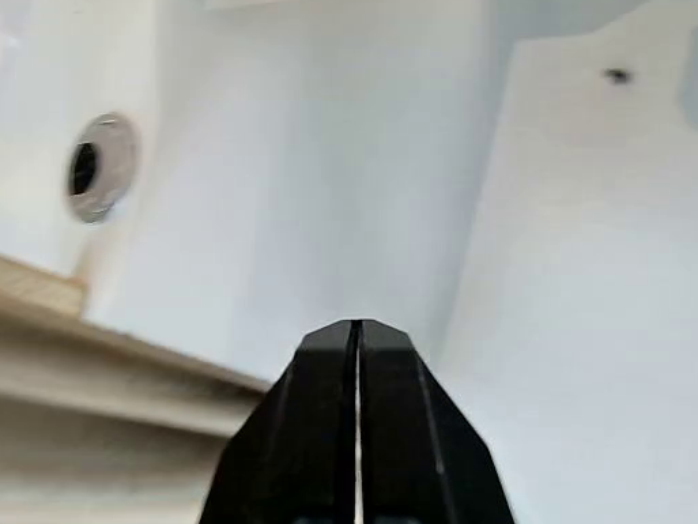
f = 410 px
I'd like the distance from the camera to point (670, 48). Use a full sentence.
In camera coordinates, point (670, 48) has a depth of 10.9 cm.

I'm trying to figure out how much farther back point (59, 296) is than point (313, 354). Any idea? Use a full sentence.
The front-to-back separation from point (313, 354) back to point (59, 296) is 12.1 cm.

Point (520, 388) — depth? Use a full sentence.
In camera coordinates, point (520, 388) has a depth of 10.5 cm.

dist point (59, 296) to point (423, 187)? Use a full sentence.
The actual distance between point (59, 296) and point (423, 187) is close to 17.8 cm.

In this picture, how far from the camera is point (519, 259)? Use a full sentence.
From the lens, point (519, 259) is about 11.4 cm away.

